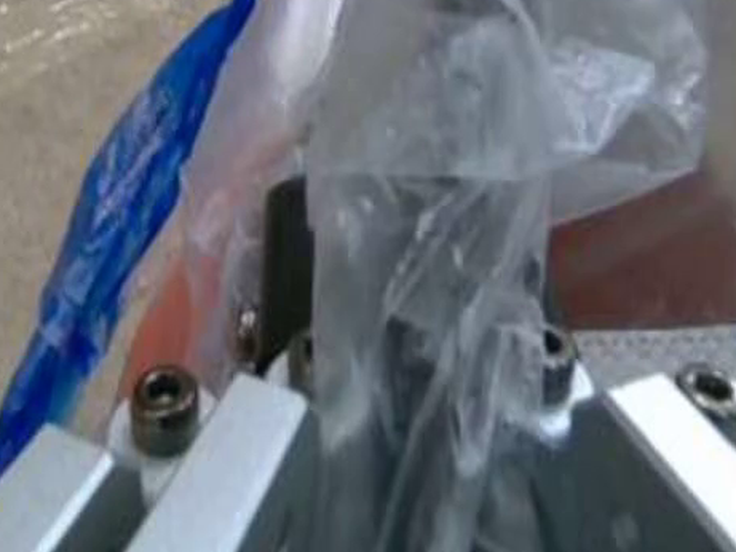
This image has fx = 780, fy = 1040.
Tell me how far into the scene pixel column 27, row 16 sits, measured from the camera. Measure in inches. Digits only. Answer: 19.2
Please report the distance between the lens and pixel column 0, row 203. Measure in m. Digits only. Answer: 0.443
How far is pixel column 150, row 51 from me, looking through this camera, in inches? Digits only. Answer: 21.3
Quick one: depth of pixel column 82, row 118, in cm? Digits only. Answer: 49.0
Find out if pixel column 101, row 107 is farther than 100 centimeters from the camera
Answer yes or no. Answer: no
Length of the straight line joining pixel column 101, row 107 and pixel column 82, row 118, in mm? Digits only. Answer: 16
